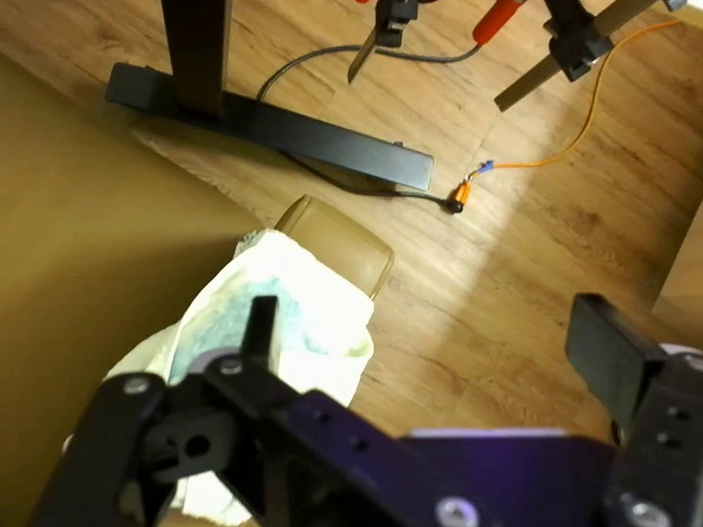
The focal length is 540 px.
the surface at 113,129 depth value - 0.67m
farther from lens, the surface at 661,189 or the surface at 73,29 - the surface at 661,189
the surface at 73,29 to the surface at 113,129 straight line - 0.59m
camera depth of the surface at 458,369 - 1.22m
